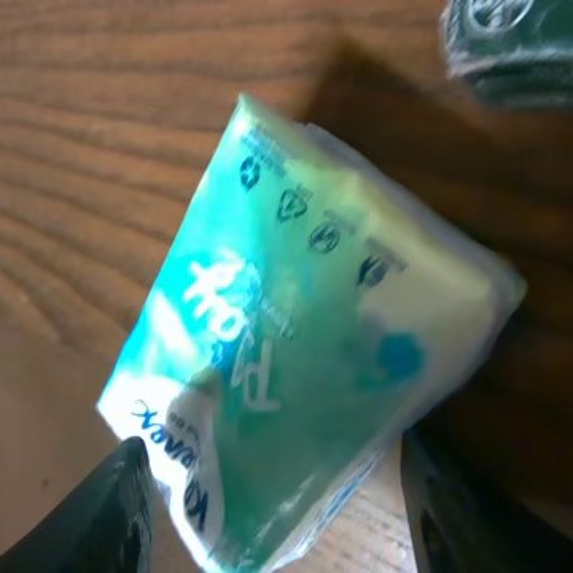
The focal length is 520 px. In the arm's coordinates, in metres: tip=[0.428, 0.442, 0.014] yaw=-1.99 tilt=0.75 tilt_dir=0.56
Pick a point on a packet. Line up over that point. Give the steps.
Packet: at (328, 307)
Spot straight below the gripper: (261, 473)
Gap right in the image ≈ 0.022 m
Gap up in the image ≈ 0.033 m
Image right, in the arm's axes = (cos(yaw), sin(yaw)) = (cos(-1.99), sin(-1.99)) = (-0.407, -0.913)
Image up, in the arm's axes = (-sin(yaw), cos(yaw)) = (0.913, -0.407)
Move = gap right × image right + gap up × image up = 0.022 × (-0.407, -0.913) + 0.033 × (0.913, -0.407) = (0.021, -0.034) m
Goal = tip + move = (0.428, 0.442) + (0.021, -0.034) = (0.449, 0.408) m
Distance to move = √(0.021² + (-0.034)²) = 0.040 m
Lined up before the move (within 0.02 m)? 0.040 ≥ 0.02, so no
